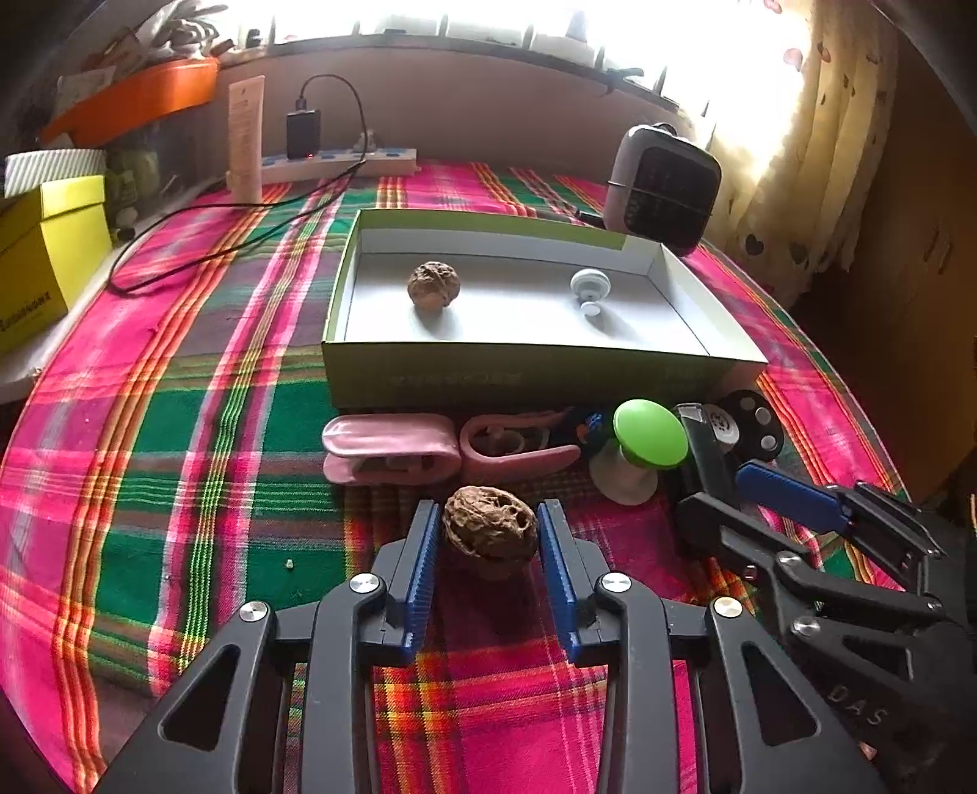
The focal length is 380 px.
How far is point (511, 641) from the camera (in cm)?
10.4
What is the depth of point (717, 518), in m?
0.105
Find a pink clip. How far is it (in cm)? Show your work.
Pixel: (371, 447)
Edges: (326, 449), (458, 449)
Apparent span = 458 - 326 = 132 px
True span ≈ 4.4 cm
Distance from the camera = focal length × true span / apparent span = 380 × 4.4 / 132 = 12.7 cm
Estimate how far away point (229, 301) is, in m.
0.186
